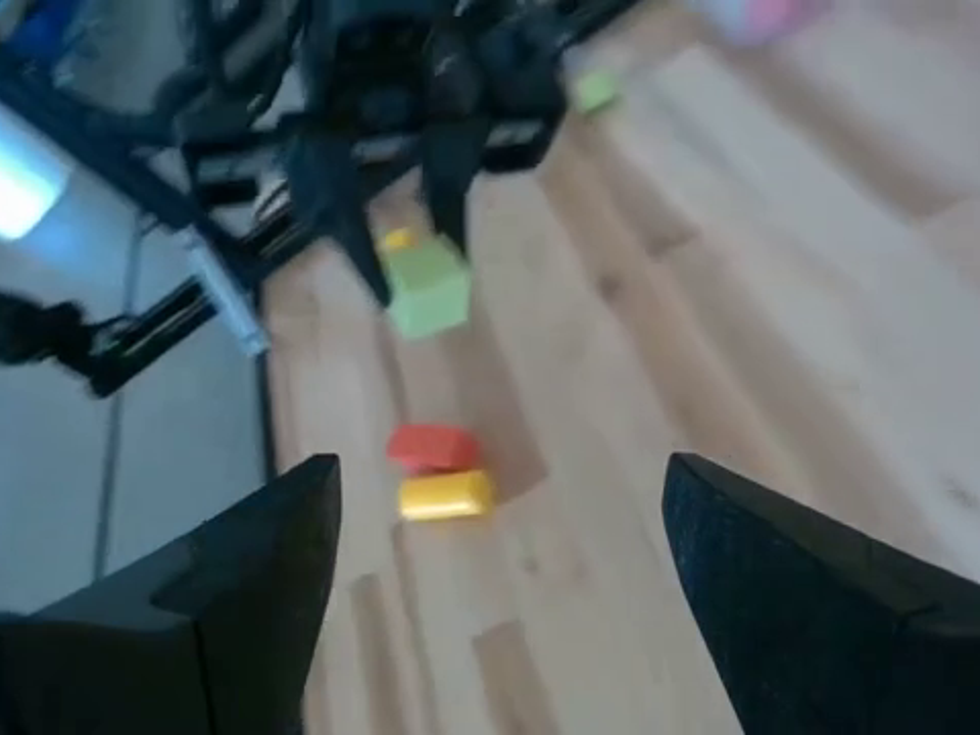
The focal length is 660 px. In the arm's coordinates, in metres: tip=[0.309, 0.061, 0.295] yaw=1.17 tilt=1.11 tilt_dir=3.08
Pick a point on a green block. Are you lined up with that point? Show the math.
Green block: pixel (427, 272)
Going straight down, the gripper lands at: (834, 730)
Gap right in the picture ~ -0.074 m
Gap up in the picture ~ 0.157 m
Picture right, in the arm's axes = (cos(yaw), sin(yaw)) = (cos(1.17), sin(1.17)) = (0.390, 0.921)
Picture up, in the arm's axes = (-sin(yaw), cos(yaw)) = (-0.921, 0.390)
Move = gap right * picture right + gap up * picture up = -0.074 * (0.390, 0.921) + 0.157 * (-0.921, 0.390) = (-0.173, -0.007) m
Target = tip + move = (0.309, 0.061) + (-0.173, -0.007) = (0.136, 0.054) m
Distance to move = sqrt((-0.173)**2 + (-0.007)**2) = 0.173 m
Lined up (within 0.02 m)? 0.173 >= 0.02, so no
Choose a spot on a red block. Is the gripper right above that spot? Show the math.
Red block: pixel (431, 448)
Going straight down, the gripper lands at: (834, 730)
Gap right in the picture ~ -0.198 m
Gap up in the picture ~ 0.195 m
Picture right, in the arm's axes = (cos(yaw), sin(yaw)) = (cos(1.17), sin(1.17)) = (0.390, 0.921)
Picture up, in the arm's axes = (-sin(yaw), cos(yaw)) = (-0.921, 0.390)
Move = gap right * picture right + gap up * picture up = -0.198 * (0.390, 0.921) + 0.195 * (-0.921, 0.390) = (-0.257, -0.106) m
Target = tip + move = (0.309, 0.061) + (-0.257, -0.106) = (0.052, -0.045) m
Distance to move = sqrt((-0.257)**2 + (-0.106)**2) = 0.278 m
Lined up (within 0.02 m)? 0.278 >= 0.02, so no
